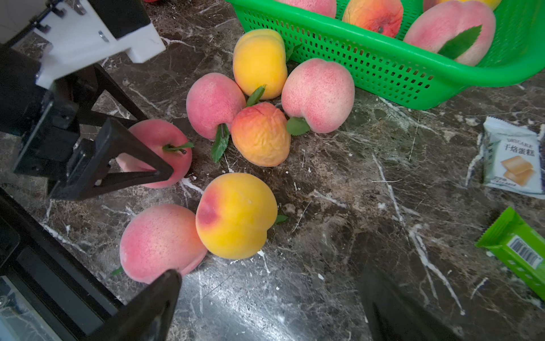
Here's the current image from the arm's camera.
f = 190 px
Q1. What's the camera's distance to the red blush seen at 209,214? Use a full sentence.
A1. The distance between the camera and the red blush seen at 209,214 comes out to 0.175m.

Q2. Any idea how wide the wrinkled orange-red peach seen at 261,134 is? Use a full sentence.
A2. For the wrinkled orange-red peach seen at 261,134, the width is 0.062m.

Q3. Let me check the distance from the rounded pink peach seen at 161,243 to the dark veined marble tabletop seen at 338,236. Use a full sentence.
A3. The estimated distance from the dark veined marble tabletop seen at 338,236 to the rounded pink peach seen at 161,243 is 0.187m.

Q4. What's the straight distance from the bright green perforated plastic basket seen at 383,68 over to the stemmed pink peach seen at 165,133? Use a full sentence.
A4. Between the bright green perforated plastic basket seen at 383,68 and the stemmed pink peach seen at 165,133, the distance is 0.254m.

